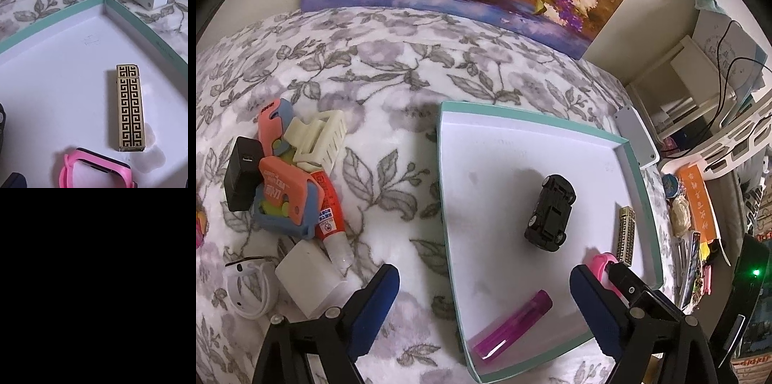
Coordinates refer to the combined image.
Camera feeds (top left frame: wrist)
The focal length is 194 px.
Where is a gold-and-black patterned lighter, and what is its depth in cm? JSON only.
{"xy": [130, 107], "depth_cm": 16.0}
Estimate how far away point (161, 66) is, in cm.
19.0
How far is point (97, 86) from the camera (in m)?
0.190
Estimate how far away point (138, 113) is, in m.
0.157
